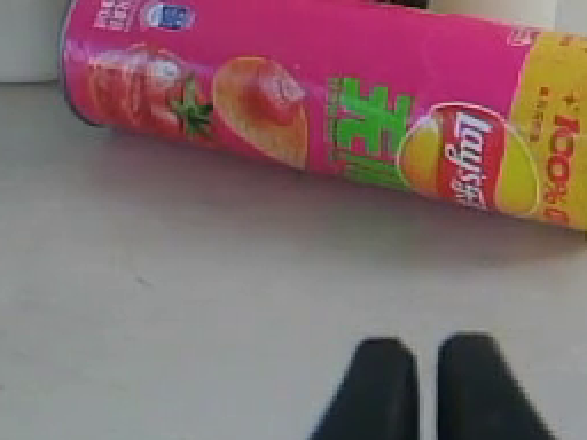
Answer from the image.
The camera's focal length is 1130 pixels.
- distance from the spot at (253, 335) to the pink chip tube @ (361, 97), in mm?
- 86 mm
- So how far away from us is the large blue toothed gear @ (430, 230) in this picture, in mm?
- I can't find the large blue toothed gear in this picture.
